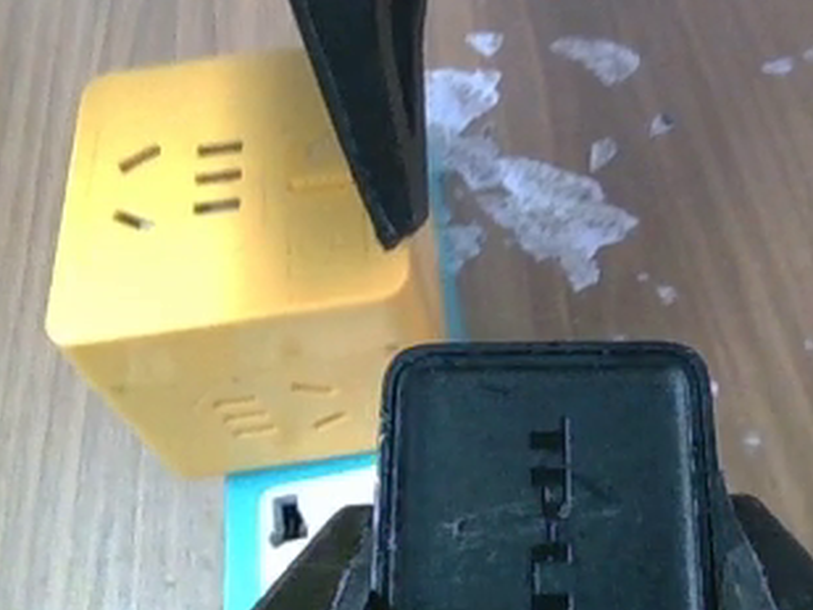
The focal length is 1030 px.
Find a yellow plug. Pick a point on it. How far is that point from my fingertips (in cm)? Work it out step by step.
Where the fingertips would meet: pixel (548, 560), depth ≈ 9.6 cm
Yellow plug: pixel (232, 306), depth ≈ 16.3 cm
Forward = object depth − fingertip depth = 16.3 − 9.6 = 6.7 cm
Right of the fingertips ≈ -5.0 cm
Down from the fingertips ≈ -1.7 cm
Total distance = √(forward² + right² + down²) = √(6.7² + (-5.0)² + (-1.7)²) = 8.5 cm
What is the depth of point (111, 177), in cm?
17.9
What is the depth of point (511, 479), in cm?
7.8
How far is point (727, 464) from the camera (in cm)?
23.1
